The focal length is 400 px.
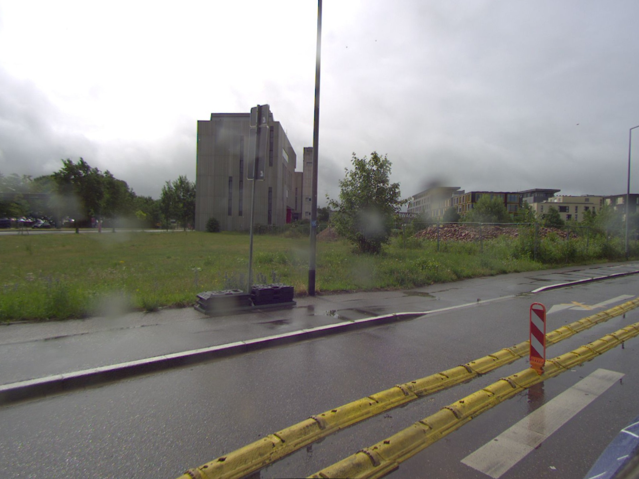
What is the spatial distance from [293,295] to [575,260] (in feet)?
62.6

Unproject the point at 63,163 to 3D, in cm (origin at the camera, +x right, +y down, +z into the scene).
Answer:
(-3603, -1028, 5537)

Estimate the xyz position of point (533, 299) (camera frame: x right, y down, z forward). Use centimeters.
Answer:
(505, 136, 943)

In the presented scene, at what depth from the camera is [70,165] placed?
54.4m

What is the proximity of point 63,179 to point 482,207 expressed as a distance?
7089 centimetres

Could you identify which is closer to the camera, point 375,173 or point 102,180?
point 375,173

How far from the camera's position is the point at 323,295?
28.3 ft

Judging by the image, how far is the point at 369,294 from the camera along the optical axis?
367 inches

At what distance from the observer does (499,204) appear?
73206mm

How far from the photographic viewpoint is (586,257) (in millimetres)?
22067

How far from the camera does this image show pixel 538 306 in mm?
8378

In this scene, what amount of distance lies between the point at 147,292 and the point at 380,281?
5.82 meters

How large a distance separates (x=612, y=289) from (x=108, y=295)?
12771 mm

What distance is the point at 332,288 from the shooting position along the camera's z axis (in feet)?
30.4

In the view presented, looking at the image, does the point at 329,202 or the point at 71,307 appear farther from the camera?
the point at 329,202

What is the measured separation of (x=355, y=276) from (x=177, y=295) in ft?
17.0

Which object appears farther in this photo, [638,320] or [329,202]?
[329,202]

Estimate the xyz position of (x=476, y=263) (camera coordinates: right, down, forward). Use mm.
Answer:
(6208, 908, 15771)

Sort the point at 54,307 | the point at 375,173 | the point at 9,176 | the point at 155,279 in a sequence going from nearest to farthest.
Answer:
the point at 54,307 → the point at 155,279 → the point at 375,173 → the point at 9,176

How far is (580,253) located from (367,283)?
54.9 ft

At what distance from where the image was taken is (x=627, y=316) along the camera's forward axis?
24.6 ft

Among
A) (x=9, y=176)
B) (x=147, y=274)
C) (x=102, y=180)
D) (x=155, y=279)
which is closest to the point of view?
(x=155, y=279)

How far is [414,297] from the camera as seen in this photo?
9256mm
